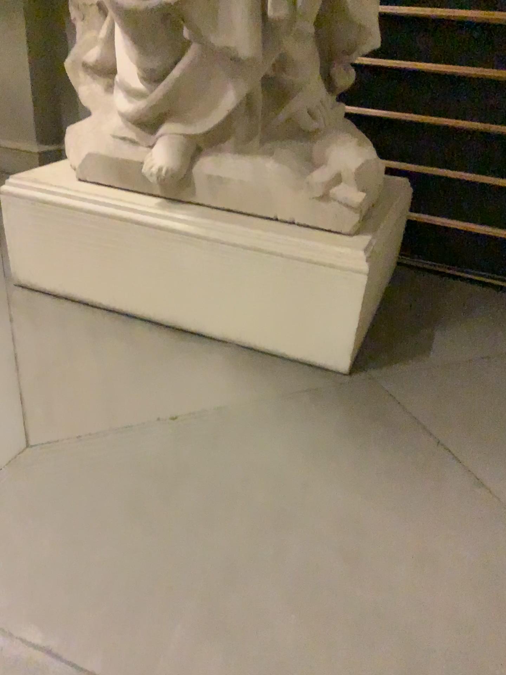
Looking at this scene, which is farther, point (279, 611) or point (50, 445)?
point (50, 445)

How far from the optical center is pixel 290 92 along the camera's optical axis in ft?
7.00

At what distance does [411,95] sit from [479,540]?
239cm

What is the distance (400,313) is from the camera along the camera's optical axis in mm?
2662

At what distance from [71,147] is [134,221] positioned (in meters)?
0.57

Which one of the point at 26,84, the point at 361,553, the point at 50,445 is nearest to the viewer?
the point at 361,553

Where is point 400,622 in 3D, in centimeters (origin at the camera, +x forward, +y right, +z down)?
(128, 34, 67)

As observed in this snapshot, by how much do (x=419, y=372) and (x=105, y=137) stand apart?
64.0 inches

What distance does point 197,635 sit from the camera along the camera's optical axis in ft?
3.90

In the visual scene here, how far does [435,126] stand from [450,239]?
622 mm

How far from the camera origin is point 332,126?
2.19 meters

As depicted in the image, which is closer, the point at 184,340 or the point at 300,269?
the point at 300,269

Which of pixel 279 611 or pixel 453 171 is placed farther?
pixel 453 171

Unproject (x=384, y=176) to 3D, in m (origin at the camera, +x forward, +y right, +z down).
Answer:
(2.68, 0.63, -0.73)

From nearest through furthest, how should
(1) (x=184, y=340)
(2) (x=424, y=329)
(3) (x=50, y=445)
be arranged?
(3) (x=50, y=445), (1) (x=184, y=340), (2) (x=424, y=329)

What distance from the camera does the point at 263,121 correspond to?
216 centimetres

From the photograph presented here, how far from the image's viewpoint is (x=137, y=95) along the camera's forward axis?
2.22 meters

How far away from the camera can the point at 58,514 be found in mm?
1467

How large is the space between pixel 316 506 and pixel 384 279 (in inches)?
49.2

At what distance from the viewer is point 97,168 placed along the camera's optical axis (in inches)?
92.4

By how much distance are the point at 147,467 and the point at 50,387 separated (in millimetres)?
536

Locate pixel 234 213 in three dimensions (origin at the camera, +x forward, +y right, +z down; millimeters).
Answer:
(2178, -68, -453)

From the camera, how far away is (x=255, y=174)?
210 centimetres
